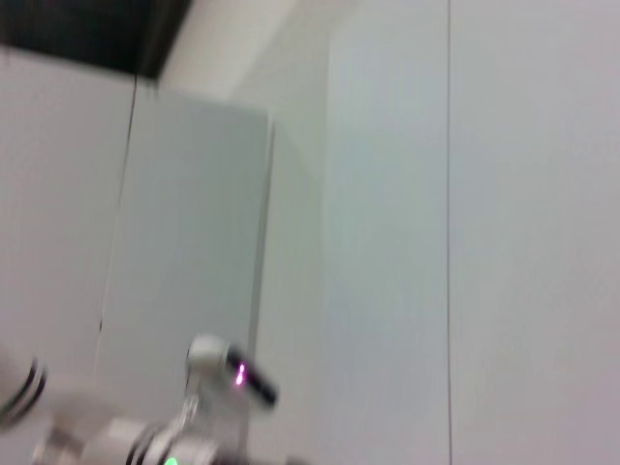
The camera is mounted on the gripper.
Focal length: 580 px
Camera-to-surface at (x=542, y=56) range? Answer in millimetres. ~736 mm
distance camera the surface at (x=310, y=85)
Answer in millimetres. ~1421 mm
What distance is there between the surface at (x=533, y=295) and the surface at (x=378, y=158)? Answer in millimetres. ~421 mm
